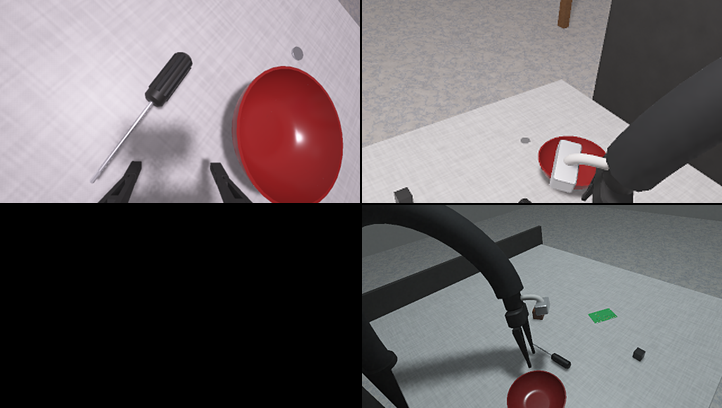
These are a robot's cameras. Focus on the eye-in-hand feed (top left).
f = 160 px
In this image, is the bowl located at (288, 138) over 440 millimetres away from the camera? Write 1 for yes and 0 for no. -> 0
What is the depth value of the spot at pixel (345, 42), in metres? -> Roughly 0.279 metres.
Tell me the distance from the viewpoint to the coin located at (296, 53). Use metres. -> 0.233 metres, roughly.
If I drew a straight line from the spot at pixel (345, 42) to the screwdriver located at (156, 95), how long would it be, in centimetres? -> Around 33.9 centimetres, point to point.
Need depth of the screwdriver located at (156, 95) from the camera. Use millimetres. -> Looks like 136 millimetres.
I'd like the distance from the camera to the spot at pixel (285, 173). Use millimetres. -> 187 millimetres or so.
